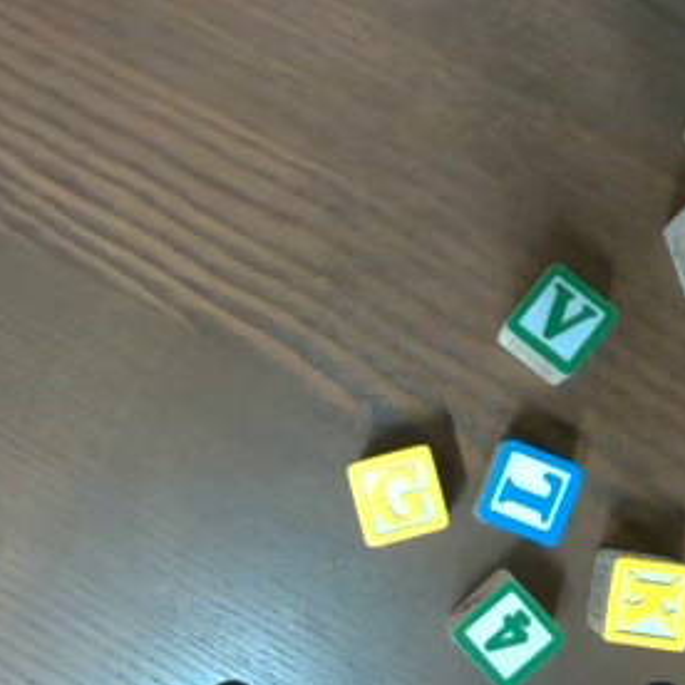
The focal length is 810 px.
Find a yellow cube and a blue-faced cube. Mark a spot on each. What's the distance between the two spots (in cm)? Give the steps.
Yellow cube: at (395, 490), depth: about 28.3 cm
Blue-faced cube: at (534, 482), depth: about 28.4 cm
Offset in the image plane: about 4.9 cm
Depth offset = 28.4 - 28.3 = 0.1 cm
Distance = sqrt(offset in the image plane^2 + depth offset^2) = sqrt(4.9^2 + 0.1^2) = 4.9 cm
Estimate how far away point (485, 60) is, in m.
0.32
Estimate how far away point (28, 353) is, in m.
0.31
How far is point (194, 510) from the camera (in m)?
0.31
